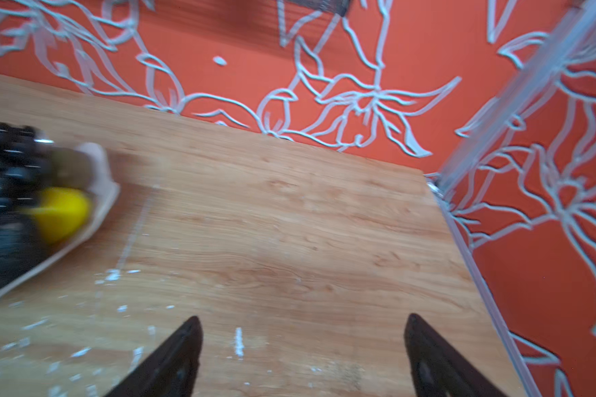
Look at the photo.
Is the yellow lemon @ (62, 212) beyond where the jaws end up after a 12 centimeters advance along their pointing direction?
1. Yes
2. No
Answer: 1
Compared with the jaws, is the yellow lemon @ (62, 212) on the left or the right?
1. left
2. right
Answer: 1
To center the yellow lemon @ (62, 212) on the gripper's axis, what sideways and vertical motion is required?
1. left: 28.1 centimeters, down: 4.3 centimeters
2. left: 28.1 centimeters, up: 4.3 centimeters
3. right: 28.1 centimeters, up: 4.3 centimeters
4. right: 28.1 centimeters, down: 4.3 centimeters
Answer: 1
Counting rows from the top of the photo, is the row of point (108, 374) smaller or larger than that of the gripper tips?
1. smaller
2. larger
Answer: 2
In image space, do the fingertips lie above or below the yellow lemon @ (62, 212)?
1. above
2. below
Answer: 2
